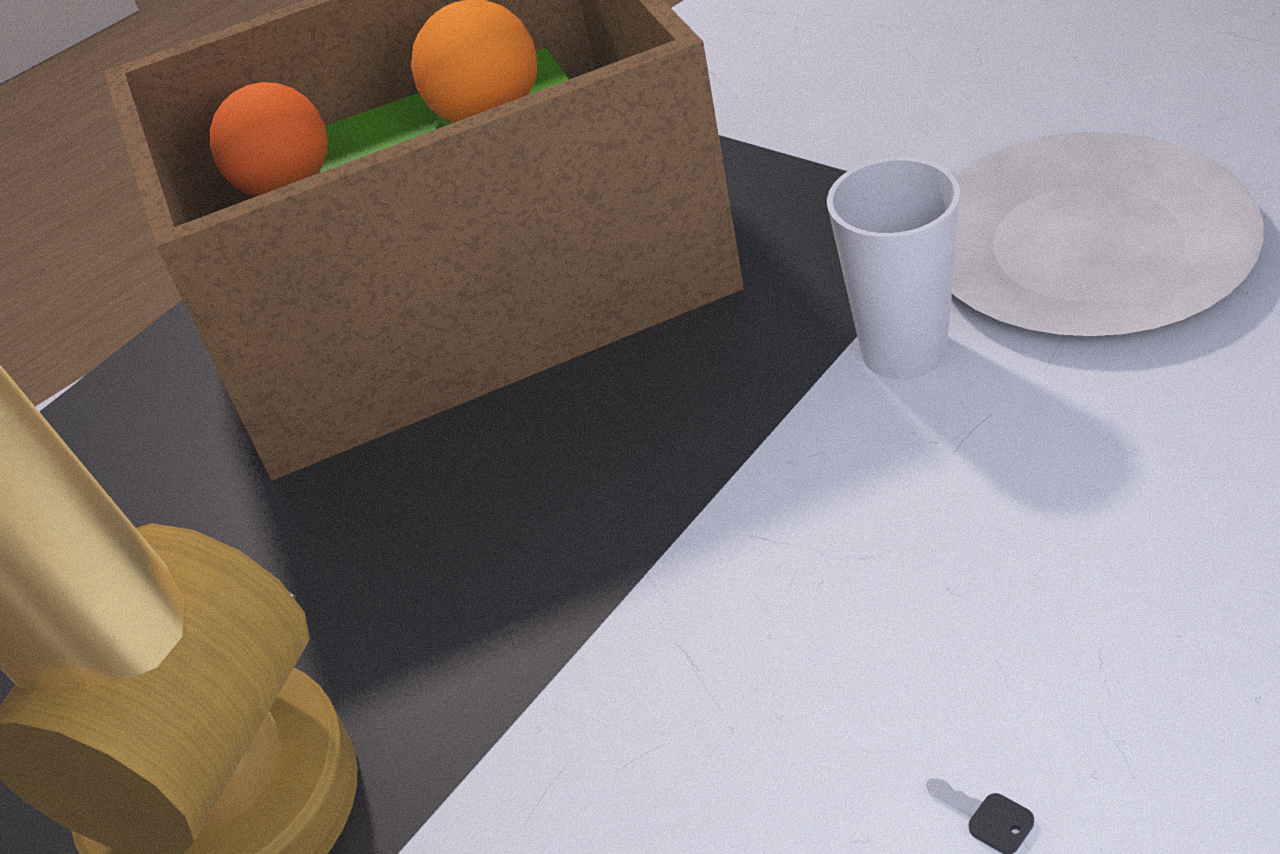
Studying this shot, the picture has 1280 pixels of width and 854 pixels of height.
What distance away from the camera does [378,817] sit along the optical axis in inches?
27.77

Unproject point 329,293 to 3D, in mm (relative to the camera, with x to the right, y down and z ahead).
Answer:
(-165, -71, 818)

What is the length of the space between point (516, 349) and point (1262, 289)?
1.373 ft

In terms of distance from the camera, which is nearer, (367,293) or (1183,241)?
(367,293)

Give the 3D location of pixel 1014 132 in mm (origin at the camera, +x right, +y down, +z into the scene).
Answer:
(242, -190, 994)

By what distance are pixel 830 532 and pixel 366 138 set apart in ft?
1.239

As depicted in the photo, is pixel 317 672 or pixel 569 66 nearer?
pixel 317 672

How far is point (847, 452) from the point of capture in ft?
2.685

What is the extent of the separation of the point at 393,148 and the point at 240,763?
0.317 m

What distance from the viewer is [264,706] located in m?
0.661

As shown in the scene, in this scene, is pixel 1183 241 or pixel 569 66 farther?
pixel 569 66

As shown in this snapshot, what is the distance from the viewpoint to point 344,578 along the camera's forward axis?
0.816 metres

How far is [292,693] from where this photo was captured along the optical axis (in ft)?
2.364

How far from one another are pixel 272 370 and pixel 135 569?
0.242 meters

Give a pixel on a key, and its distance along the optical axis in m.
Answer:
[988, 816], 0.649 m

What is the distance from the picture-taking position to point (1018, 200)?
935 millimetres

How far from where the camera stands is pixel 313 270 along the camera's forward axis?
806mm

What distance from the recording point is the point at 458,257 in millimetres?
836
